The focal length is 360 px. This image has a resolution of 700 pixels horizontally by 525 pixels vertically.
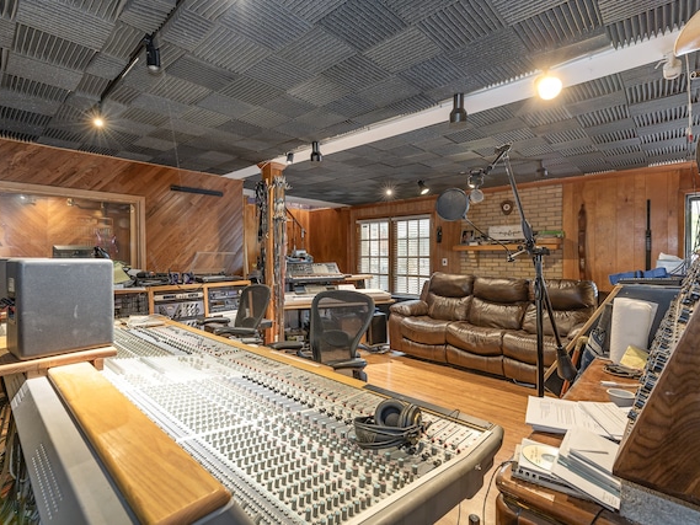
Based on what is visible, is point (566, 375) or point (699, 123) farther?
point (699, 123)

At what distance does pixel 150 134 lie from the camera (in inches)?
154

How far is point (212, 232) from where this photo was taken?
18.0ft

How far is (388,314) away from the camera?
5.56m

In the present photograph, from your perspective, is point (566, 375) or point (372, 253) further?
point (372, 253)

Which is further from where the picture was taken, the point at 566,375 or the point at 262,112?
the point at 262,112

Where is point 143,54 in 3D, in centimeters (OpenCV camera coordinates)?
(-144, -144, 243)

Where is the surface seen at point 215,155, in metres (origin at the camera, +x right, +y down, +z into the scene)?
(-1.79, -1.42, 4.70)

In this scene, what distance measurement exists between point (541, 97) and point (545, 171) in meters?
2.97

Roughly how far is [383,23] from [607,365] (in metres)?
2.23

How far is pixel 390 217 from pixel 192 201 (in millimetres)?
4395

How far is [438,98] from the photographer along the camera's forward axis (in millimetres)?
3173

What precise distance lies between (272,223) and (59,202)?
101 inches

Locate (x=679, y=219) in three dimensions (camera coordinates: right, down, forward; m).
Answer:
(4.55, -0.60, 5.16)

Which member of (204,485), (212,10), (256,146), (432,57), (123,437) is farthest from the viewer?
(256,146)

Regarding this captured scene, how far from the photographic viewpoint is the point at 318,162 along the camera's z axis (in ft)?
15.6

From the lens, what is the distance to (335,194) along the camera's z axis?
7.48m

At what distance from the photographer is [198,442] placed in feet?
2.53

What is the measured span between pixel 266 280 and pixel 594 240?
514cm

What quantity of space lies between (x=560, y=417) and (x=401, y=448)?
2.11ft

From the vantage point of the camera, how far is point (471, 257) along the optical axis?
7.04m

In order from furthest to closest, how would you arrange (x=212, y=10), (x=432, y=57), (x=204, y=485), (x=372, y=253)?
(x=372, y=253) → (x=432, y=57) → (x=212, y=10) → (x=204, y=485)

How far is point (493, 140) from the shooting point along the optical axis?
13.9ft
